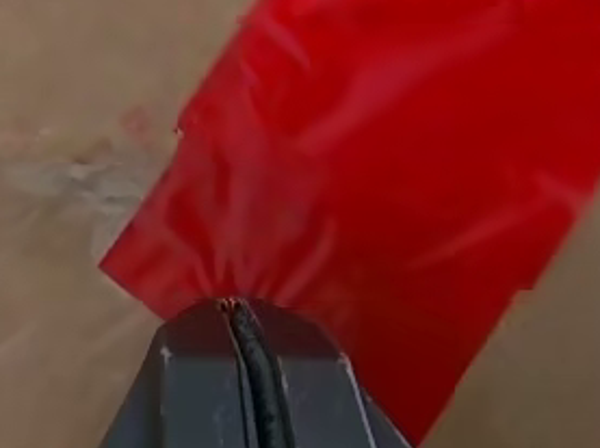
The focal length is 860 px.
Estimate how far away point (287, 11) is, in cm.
10.8
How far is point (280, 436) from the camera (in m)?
0.07
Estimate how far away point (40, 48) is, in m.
0.12
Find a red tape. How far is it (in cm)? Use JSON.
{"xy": [406, 126], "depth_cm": 10.3}
